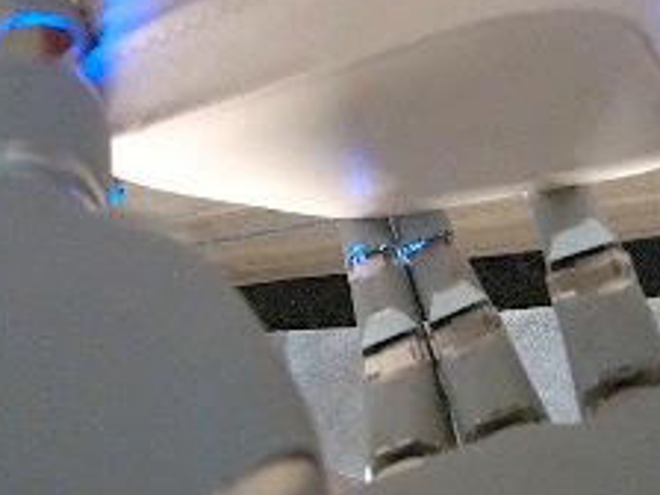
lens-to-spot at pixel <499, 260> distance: 0.772 m
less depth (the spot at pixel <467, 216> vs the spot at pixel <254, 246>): the spot at pixel <467, 216>
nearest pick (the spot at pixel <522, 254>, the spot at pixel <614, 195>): the spot at pixel <614, 195>
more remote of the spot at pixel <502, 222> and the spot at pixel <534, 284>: the spot at pixel <534, 284>
